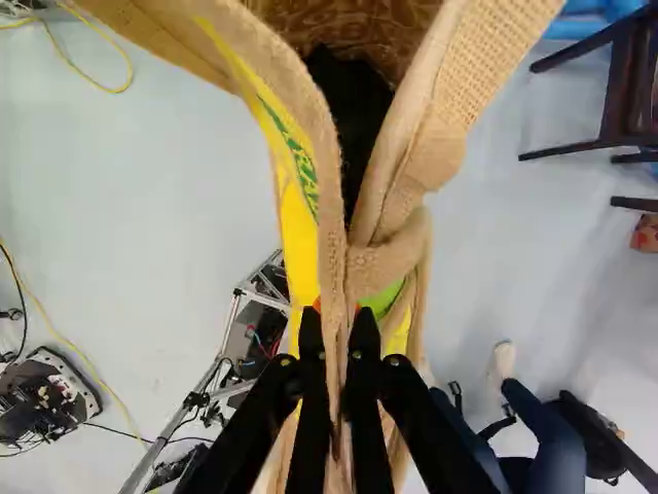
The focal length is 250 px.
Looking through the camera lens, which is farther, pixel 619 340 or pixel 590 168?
pixel 619 340

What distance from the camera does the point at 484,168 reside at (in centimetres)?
112.2

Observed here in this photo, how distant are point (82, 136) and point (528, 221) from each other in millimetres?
2191

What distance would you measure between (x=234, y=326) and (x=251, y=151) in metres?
0.79

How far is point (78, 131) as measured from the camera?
1.12 m

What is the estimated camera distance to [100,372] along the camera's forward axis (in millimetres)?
1524

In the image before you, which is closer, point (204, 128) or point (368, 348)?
point (368, 348)

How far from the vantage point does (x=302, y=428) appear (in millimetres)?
94

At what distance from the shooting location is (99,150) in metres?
1.15

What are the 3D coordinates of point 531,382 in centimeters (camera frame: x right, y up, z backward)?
(114.7, -74.5, -144.6)

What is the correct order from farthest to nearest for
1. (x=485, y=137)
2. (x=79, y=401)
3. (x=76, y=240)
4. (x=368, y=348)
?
(x=79, y=401) → (x=76, y=240) → (x=485, y=137) → (x=368, y=348)

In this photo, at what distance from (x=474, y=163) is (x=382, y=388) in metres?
1.26

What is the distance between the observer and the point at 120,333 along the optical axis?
1436 millimetres

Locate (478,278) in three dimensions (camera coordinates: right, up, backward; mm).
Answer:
(726, -109, -1272)

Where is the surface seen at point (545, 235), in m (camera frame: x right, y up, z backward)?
(1.021, 0.110, -1.201)

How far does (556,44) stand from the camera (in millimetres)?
967

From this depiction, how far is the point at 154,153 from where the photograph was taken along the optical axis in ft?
3.78

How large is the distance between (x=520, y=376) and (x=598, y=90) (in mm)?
1489

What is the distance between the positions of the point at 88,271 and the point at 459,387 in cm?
219.9

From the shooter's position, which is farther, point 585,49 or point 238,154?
point 238,154

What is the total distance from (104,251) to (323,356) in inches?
67.47

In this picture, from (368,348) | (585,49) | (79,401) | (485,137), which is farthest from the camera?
(79,401)

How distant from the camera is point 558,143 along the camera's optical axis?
1076mm
